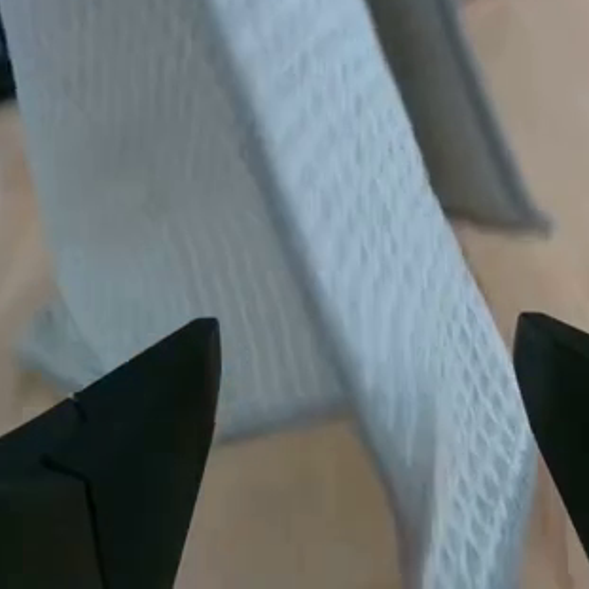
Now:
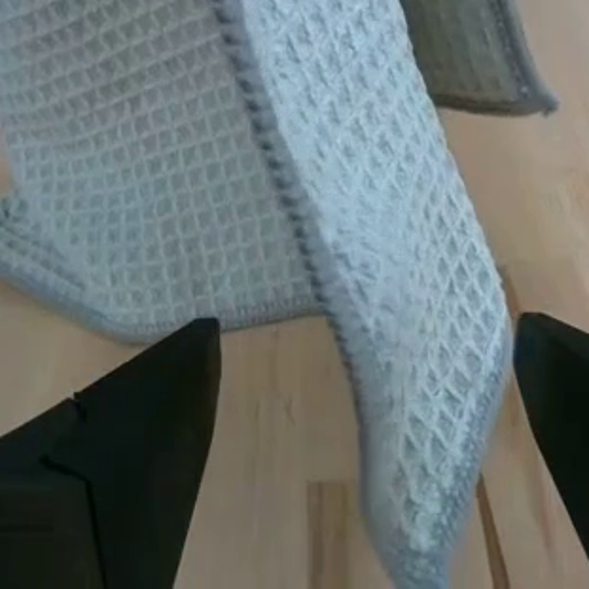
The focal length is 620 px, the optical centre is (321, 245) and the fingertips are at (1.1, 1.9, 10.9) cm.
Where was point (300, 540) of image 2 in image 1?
out of view
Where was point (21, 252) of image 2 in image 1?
[62, 355]
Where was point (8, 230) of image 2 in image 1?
[51, 334]
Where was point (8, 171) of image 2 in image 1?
[52, 271]
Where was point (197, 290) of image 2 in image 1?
[232, 396]
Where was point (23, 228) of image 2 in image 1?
[64, 331]
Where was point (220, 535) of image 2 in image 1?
out of view
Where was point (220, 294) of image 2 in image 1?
[254, 400]
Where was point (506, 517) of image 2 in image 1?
out of view
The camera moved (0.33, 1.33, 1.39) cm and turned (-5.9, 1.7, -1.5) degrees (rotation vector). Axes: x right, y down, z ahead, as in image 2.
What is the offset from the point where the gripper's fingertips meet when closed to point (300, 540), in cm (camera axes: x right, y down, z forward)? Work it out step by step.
Same point in image 1: out of view, so can't triangulate
Estimated depth ≈ 15.5 cm
Right of the camera = (x − centre x) × depth / focal length = (300 − 321) × 15.5 / 620 = -0.5 cm
Down from the camera = (y − centre y) × depth / focal length = (540 − 245) × 15.5 / 620 = 7.4 cm
Offset = (right, down, depth) − fingertips = (-0.5, 7.4, 15.5) − (1.1, 1.9, 10.9) = (-1.6, 5.5, 4.6) cm
If I closed now, would that point be between the fingertips? no
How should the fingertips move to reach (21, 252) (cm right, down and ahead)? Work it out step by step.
Same point in image 1: (62, 355)
Lens distortion: small
With the camera's turn undone = (62, 355) rotated by (5.9, -1.7, 1.5) degrees = (41, 284)
Disparity in y = 284 − 252 = 32 px
Pixels from centre = 284 − 245 = 39 px
Depth = (focal length × move down − pixels from centre × move ahead) / disparity = (620 × 1.33 − 39 × 1.39) / 32 = (824.6 − 54.21) / 32 = 770.39 / 32 = 24.1 cm
Right of the camera = (x − centre x) × depth / focal length = (21 − 321) × 24.1 / 620 = -11.7 cm
Down from the camera = (y − centre y) × depth / focal length = (252 − 245) × 24.1 / 620 = 0.3 cm
Offset = (right, down, depth) − fingertips = (-11.7, 0.3, 24.1) − (1.1, 1.9, 10.9) = (-12.8, -1.6, 13.2) cm
If I closed now, would that point be between the fingertips? no
